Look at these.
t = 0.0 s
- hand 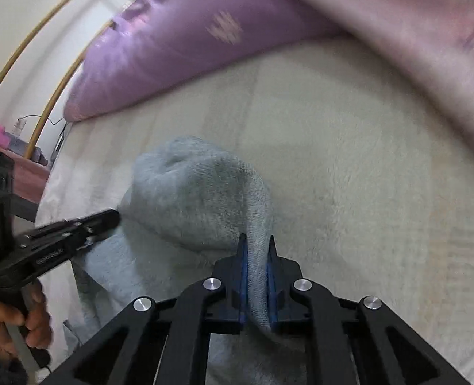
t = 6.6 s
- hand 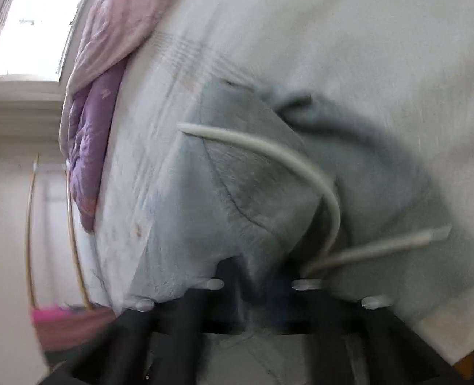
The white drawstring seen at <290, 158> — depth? 13cm
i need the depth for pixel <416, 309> 11cm
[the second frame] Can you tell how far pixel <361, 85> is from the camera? 13cm
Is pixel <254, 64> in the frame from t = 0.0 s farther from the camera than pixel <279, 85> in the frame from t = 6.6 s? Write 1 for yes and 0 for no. 1
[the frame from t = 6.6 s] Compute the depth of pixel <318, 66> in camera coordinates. 15cm
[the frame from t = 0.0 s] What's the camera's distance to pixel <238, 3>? 18cm
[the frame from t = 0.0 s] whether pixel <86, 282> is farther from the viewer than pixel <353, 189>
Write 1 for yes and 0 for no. 1
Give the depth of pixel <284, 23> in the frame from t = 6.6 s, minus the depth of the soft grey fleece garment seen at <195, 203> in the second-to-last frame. 3cm
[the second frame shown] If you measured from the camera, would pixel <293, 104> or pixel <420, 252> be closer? pixel <420, 252>
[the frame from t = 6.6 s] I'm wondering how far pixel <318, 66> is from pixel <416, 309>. 20cm
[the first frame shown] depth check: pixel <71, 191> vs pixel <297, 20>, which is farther pixel <71, 191>
